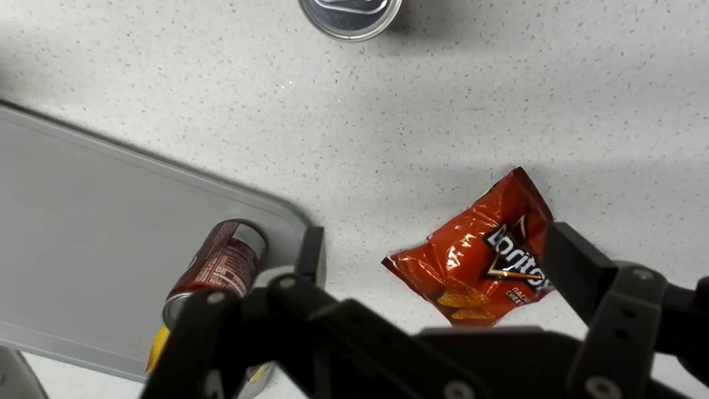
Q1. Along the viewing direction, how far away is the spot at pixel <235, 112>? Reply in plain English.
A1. The depth of the spot at pixel <235, 112> is 33.8 centimeters.

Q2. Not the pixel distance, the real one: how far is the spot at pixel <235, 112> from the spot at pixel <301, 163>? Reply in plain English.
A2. The vector from the spot at pixel <235, 112> to the spot at pixel <301, 163> has a length of 6.8 centimeters.

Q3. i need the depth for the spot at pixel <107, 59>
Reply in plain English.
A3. The spot at pixel <107, 59> lies at roughly 32.5 centimeters from the camera.

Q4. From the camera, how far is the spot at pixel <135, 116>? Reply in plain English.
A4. The picture puts the spot at pixel <135, 116> at a depth of 34.6 centimeters.

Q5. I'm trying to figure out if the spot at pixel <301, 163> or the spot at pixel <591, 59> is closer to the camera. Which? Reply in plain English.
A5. Out of the spot at pixel <301, 163> and the spot at pixel <591, 59>, closest to the camera is the spot at pixel <591, 59>.

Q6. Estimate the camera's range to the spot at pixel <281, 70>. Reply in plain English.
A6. The range from the camera to the spot at pixel <281, 70> is 31.9 centimeters.

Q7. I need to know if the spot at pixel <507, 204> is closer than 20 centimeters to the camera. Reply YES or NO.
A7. NO

